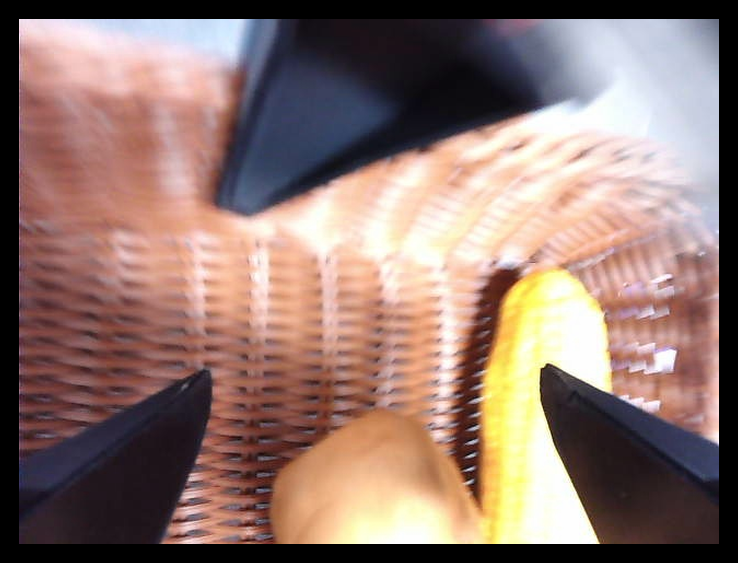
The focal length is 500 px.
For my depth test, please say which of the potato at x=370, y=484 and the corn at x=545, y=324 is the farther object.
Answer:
corn
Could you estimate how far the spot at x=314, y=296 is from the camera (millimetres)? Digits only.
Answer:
196
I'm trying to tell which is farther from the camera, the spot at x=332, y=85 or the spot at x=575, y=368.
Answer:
spot at x=575, y=368
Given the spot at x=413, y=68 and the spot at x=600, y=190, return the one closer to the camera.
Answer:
spot at x=413, y=68
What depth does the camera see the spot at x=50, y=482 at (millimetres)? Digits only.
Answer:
77
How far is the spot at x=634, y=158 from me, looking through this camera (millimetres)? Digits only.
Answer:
197
